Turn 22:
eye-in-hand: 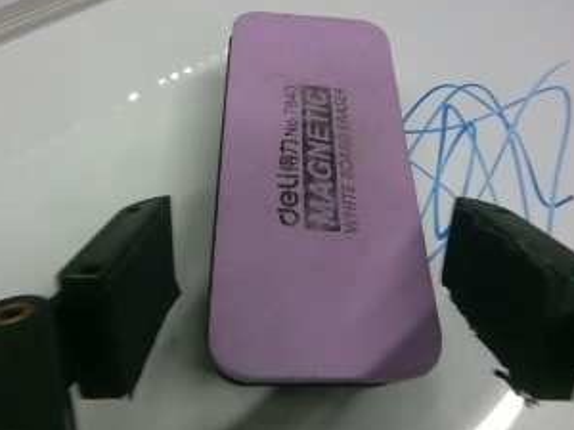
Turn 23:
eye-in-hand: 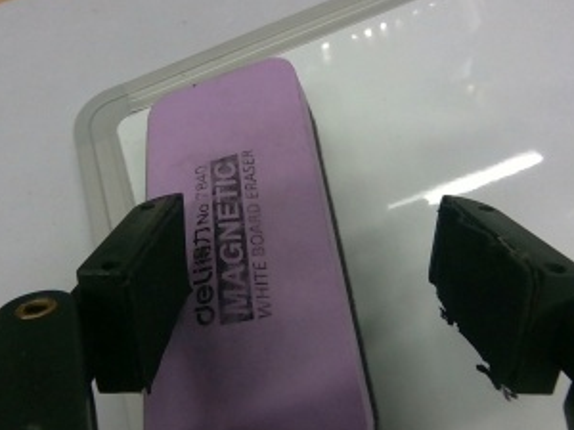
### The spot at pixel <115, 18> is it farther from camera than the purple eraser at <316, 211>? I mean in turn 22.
Yes

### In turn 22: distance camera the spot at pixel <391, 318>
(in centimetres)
Around 8.2 centimeters

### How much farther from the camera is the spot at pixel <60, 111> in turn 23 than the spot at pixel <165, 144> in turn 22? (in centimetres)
5.1 centimeters

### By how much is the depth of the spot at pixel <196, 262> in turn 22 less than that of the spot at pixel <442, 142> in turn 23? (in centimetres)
2.4 centimeters

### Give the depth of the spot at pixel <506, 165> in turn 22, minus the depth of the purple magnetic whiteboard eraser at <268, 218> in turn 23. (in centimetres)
6.4 centimeters

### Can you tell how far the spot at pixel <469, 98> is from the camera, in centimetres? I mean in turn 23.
Around 15.1 centimeters

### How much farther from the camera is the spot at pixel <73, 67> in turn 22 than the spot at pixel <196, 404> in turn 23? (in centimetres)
7.3 centimeters

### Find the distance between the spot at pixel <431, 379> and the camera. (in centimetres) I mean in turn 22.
Around 11.4 centimeters

